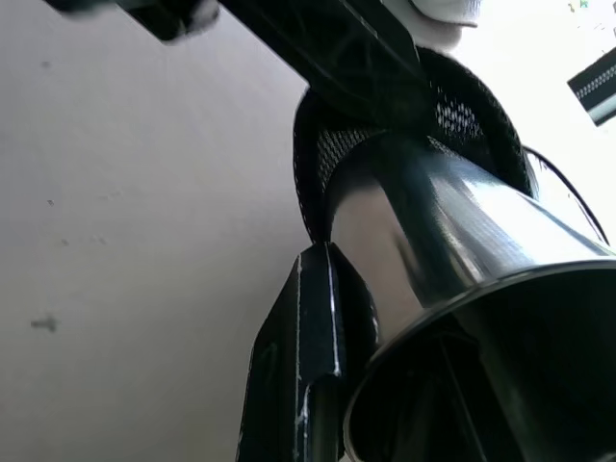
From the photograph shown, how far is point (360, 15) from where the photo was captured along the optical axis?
0.085 meters

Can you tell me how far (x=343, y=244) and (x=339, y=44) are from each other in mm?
48

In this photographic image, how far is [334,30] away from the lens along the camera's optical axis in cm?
8.6

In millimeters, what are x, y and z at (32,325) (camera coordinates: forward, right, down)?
(129, -93, 33)

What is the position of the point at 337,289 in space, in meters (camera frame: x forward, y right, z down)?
(0.065, 0.006, 0.010)

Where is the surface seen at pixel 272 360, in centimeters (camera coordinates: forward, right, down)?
(5.8, -0.5, 2.0)

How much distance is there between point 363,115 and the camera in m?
0.105

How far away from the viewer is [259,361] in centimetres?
6.0

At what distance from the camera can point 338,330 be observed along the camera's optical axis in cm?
5.7

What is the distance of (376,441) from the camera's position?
6.5cm

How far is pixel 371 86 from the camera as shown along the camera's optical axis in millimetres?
97

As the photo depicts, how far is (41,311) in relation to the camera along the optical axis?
0.433 feet

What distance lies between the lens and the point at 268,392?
0.184 feet
